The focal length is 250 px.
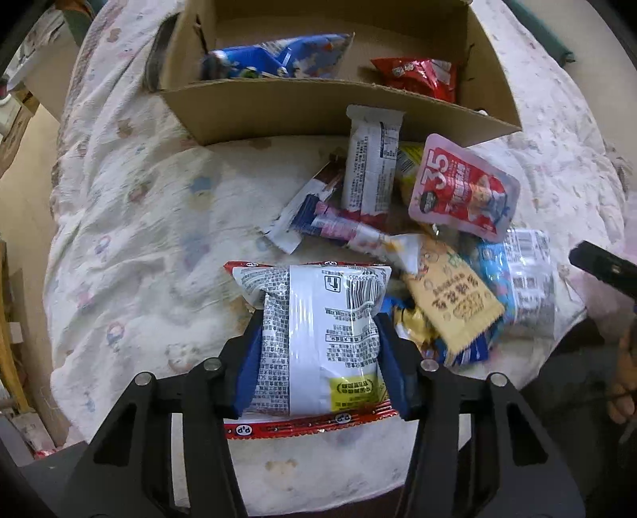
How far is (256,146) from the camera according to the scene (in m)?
0.18

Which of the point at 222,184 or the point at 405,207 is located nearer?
the point at 222,184

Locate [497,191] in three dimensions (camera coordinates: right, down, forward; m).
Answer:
(0.140, -0.051, 0.152)

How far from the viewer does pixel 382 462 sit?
0.14 meters

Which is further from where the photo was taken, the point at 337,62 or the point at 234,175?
the point at 234,175

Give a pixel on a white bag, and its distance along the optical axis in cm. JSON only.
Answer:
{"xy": [319, 339], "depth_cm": 9.7}

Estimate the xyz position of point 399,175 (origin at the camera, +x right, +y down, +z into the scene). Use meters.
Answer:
(0.061, -0.062, 0.175)

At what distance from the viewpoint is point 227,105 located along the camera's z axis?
121mm

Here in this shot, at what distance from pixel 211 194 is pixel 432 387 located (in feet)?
0.58

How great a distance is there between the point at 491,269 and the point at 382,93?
15.6 cm

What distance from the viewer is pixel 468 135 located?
0.18 metres

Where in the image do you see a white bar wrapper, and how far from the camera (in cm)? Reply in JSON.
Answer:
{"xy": [370, 167], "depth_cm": 16.0}

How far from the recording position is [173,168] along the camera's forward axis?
0.16 metres

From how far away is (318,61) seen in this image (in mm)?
125

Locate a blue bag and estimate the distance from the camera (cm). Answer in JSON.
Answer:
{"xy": [279, 60], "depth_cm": 11.1}

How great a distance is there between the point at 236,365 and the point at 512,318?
192 millimetres

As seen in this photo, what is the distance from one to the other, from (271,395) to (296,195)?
0.452 ft

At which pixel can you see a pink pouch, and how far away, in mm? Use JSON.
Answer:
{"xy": [466, 191], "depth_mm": 145}

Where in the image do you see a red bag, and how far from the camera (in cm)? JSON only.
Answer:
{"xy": [418, 76], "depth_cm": 17.6}

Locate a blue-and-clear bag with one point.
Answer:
(522, 279)

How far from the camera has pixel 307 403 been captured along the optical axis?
8.7 cm

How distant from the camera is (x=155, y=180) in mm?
155

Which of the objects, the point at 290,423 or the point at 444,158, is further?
the point at 444,158
